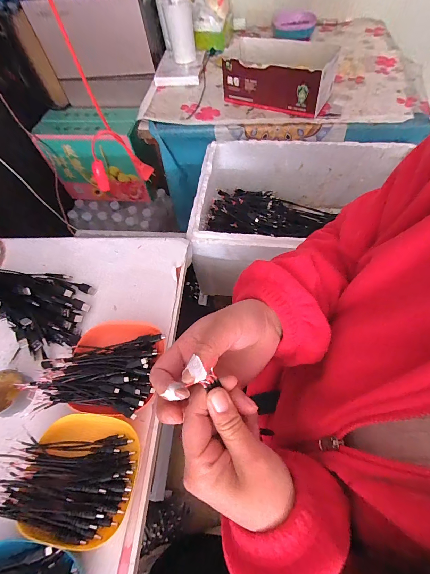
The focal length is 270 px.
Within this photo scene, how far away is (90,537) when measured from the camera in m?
0.283

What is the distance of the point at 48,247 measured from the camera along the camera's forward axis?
0.583 metres

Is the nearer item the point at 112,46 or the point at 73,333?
the point at 73,333

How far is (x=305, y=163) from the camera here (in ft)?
2.449

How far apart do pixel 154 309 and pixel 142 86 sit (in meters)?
0.780

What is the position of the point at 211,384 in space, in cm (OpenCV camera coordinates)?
(-0.2, 7.5, 19.7)

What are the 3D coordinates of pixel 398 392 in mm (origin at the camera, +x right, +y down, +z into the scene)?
(131, 76, 180)

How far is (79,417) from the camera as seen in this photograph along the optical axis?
0.359 metres

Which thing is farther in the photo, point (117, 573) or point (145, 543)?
point (145, 543)

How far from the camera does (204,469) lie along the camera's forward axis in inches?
6.75

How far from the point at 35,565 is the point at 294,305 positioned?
0.404 metres

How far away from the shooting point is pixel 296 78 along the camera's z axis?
65.4 cm

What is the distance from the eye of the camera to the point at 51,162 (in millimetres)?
980

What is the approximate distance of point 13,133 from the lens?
2.923 feet

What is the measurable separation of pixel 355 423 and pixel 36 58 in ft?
3.933

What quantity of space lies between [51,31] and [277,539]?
118.4 cm

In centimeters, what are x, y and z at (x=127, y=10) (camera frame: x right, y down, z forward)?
(-21.3, -67.8, 77.9)

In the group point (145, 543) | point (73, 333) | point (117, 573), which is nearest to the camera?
point (117, 573)

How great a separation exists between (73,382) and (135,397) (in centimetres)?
9.0

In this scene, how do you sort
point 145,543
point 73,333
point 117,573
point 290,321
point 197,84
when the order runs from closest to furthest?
point 290,321, point 117,573, point 73,333, point 145,543, point 197,84

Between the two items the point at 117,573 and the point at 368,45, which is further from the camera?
the point at 368,45

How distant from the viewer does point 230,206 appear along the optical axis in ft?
2.144

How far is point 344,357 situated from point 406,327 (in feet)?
0.223
